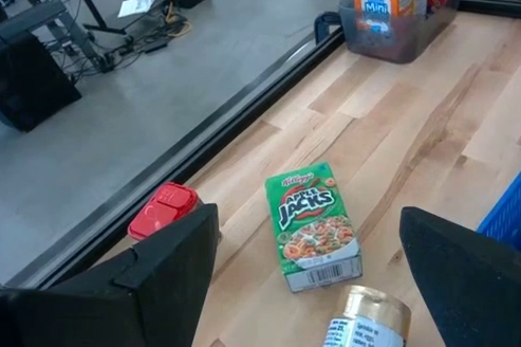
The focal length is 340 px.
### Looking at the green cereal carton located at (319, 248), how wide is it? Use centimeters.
7.4cm

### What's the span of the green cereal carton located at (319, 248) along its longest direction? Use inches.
4.9in

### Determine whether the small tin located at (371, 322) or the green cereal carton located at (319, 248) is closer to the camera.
the small tin

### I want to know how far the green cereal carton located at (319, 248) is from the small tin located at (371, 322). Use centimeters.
8.3cm

